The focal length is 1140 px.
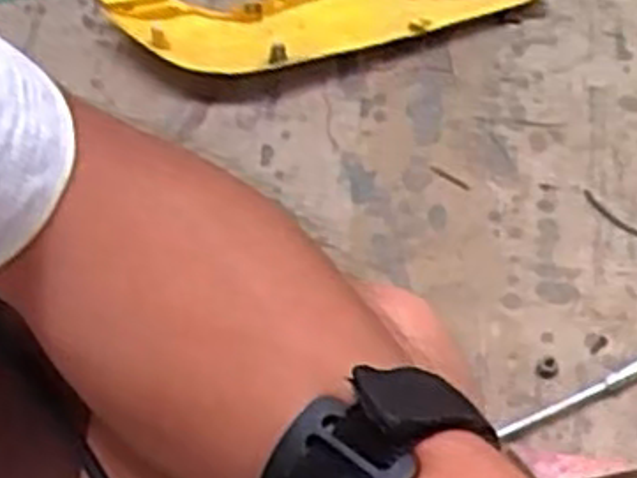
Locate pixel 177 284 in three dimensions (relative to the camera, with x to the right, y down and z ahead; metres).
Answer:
(-0.039, 0.013, 0.323)

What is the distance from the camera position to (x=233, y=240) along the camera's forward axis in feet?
1.078

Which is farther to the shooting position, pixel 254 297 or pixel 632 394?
pixel 632 394

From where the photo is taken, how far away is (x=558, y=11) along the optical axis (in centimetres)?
104.2

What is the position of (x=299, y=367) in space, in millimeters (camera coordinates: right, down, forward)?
(-5, 35, 308)

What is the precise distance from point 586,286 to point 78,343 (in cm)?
63.4

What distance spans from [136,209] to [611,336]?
61.9cm

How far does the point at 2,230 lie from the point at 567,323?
0.625 meters

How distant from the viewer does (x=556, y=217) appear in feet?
3.102

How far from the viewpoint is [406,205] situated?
3.113 ft

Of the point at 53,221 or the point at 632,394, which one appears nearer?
the point at 53,221

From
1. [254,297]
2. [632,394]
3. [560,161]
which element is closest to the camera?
[254,297]

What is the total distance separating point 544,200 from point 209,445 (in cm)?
67.6

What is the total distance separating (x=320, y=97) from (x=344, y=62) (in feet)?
0.141

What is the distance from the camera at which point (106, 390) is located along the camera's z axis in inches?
13.49

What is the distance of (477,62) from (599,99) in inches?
4.41

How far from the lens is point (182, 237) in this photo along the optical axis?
329 millimetres

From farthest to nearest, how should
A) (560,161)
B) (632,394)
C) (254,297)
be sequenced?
(560,161), (632,394), (254,297)

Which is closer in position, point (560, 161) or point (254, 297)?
point (254, 297)

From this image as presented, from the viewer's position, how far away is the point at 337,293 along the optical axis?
321 millimetres

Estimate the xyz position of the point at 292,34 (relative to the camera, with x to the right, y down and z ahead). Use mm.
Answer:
(-21, -178, 1032)

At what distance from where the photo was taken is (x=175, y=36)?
40.52 inches

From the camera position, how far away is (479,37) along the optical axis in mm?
1031
